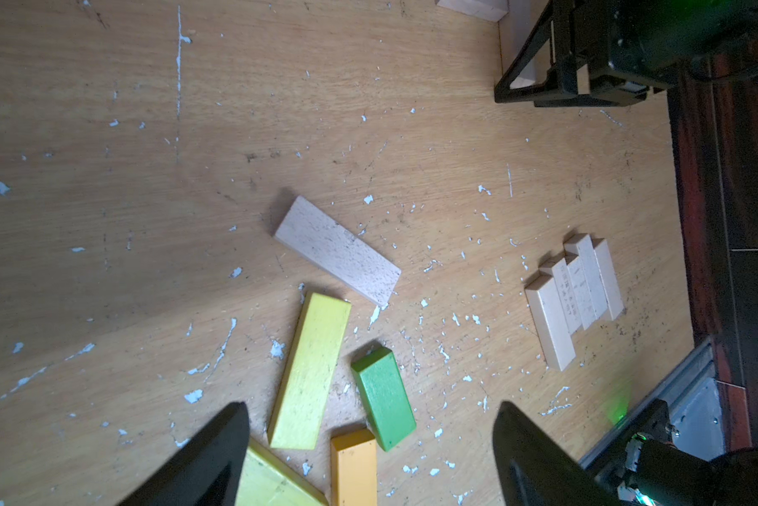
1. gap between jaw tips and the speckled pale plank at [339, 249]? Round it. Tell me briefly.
4 in, roughly.
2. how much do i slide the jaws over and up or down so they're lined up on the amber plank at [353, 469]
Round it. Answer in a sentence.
Move 0 in to the left and 5 in down.
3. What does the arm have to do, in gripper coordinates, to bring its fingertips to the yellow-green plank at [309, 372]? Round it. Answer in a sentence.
In the end effector's own frame, reaching the yellow-green plank at [309, 372] takes a move of 1 in to the left, 2 in down and 3 in forward.
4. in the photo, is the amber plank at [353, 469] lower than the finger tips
Yes.
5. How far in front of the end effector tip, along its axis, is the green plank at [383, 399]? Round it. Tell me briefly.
About 3 in.
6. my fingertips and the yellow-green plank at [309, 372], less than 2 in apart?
no
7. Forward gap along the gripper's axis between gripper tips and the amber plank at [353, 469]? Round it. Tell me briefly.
2 in ahead.
